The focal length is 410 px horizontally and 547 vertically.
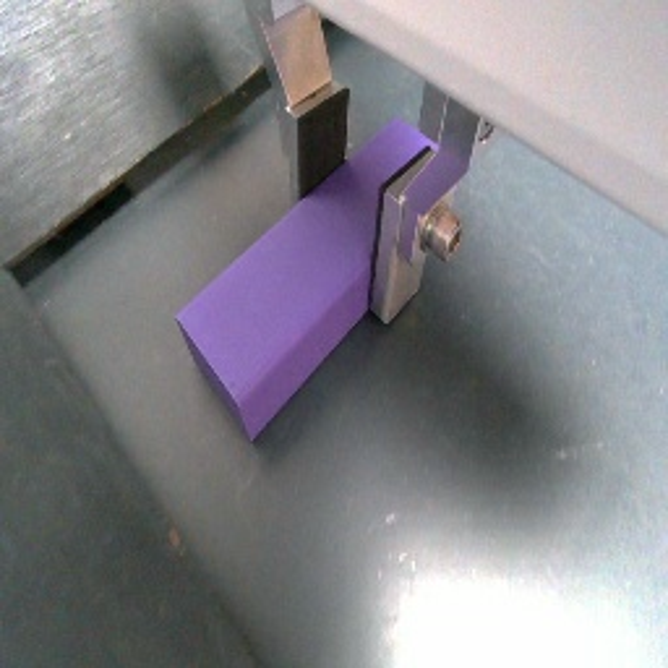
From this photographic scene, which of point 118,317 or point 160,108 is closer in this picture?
point 118,317

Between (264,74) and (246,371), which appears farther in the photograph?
(264,74)

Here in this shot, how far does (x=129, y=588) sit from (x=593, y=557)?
115 mm

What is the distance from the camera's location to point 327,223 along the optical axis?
14.5 cm

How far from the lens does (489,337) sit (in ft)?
0.451

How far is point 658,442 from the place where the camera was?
0.392 ft

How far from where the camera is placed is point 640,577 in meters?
0.104

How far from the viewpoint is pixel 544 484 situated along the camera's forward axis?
115 millimetres

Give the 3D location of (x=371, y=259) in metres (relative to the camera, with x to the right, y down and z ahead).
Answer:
(0.016, -0.020, 0.142)

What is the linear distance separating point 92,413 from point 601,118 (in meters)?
0.130

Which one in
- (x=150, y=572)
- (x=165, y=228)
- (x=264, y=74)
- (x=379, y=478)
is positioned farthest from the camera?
(x=264, y=74)

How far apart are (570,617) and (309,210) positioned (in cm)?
12.0

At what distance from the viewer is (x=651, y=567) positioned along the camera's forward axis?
4.14 inches

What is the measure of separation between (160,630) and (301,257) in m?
0.084

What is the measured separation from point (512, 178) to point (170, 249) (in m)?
0.142

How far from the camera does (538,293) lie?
0.475ft

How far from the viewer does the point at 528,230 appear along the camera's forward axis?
15.8 centimetres

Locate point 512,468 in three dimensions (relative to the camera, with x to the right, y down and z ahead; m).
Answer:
(0.054, 0.029, 0.118)

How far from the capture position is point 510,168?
0.174 m

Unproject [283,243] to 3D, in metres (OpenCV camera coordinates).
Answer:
(-0.014, -0.022, 0.132)

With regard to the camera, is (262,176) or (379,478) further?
(262,176)

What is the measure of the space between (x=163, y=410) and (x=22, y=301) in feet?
0.192

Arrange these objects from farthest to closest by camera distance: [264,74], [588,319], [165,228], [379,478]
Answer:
[264,74] > [165,228] > [588,319] > [379,478]
